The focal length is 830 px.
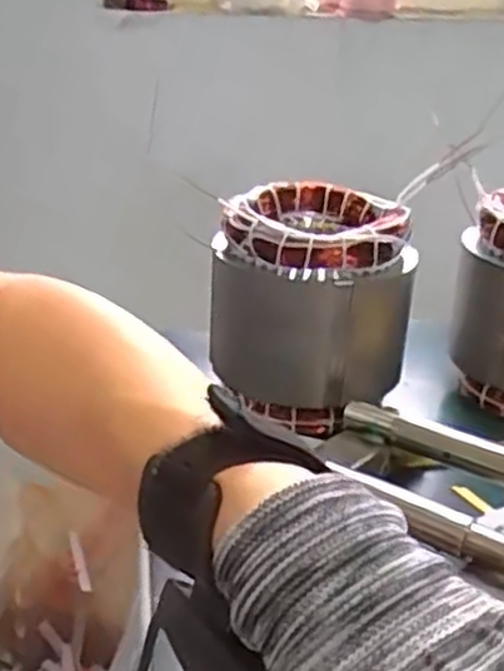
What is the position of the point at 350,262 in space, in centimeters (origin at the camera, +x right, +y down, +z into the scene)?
(6.9, -5.2, 59.0)

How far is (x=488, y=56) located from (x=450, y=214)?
1.399 feet

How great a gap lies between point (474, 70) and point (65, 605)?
88.5 centimetres

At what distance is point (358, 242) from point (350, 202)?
0.11m

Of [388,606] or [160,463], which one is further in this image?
[160,463]

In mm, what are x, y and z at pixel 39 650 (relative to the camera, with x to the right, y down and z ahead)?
(-289, 427, 1117)

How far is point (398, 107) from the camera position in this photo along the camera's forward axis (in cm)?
113.7

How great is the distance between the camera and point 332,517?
0.663 feet

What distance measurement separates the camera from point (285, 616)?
192 millimetres

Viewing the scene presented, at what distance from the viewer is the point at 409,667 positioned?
6.81 inches

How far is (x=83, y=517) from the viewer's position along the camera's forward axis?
3.781 ft

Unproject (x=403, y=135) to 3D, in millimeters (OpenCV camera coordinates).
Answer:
(207, -274, 1153)

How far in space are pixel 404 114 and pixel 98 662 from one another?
84.6 cm

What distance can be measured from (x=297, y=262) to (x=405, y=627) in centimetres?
42.6

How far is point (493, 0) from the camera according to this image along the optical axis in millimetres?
1181

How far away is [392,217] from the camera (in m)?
0.62

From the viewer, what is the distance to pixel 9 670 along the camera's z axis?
1.13m

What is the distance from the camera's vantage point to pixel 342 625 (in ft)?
0.60

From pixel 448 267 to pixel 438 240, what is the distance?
0.03 meters
